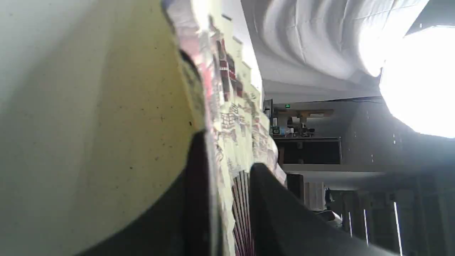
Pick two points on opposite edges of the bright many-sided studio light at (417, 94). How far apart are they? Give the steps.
Physical span: about 78.3 cm
Edge pixels: (417, 32), (417, 131)
Span in the image = 131 - 32 = 99 px
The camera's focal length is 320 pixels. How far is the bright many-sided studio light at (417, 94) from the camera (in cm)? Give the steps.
Depth = focal length * physical span / span in the image = 320 * 78.3 / 99 = 253.1 cm
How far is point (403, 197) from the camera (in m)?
5.430
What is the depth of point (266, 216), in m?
0.088
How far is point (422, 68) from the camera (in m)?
2.514
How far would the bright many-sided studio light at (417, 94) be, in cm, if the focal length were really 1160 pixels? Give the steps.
Depth = focal length * physical span / span in the image = 1160 * 78.3 / 99 = 917.5 cm
